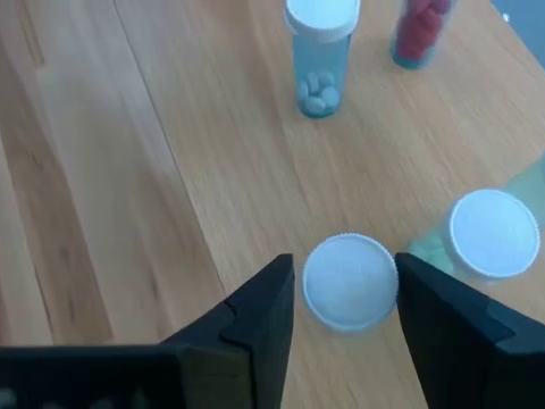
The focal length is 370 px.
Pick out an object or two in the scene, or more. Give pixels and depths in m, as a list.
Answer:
- bottle (351,281): 0.092 m
- shelf (149,172): 0.346 m

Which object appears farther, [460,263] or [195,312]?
[195,312]

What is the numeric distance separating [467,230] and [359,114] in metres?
0.103

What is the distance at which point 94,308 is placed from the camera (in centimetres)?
31.3

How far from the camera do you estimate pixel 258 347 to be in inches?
2.52

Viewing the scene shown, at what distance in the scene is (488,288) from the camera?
0.510 feet

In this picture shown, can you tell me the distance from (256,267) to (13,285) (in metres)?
0.261

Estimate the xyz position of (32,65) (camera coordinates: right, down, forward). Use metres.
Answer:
(-0.236, -0.138, 0.392)

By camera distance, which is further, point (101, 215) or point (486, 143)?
point (101, 215)

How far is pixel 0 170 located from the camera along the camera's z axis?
35.8 centimetres

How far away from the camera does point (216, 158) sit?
0.597ft

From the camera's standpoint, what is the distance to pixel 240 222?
0.562 ft

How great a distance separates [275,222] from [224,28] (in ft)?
0.371

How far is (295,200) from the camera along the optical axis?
17.3cm

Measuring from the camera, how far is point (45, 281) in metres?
0.323

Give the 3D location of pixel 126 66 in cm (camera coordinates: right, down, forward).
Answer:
(-14.4, -13.7, 38.4)

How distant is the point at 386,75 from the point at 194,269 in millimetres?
215

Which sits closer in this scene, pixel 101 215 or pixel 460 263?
pixel 460 263
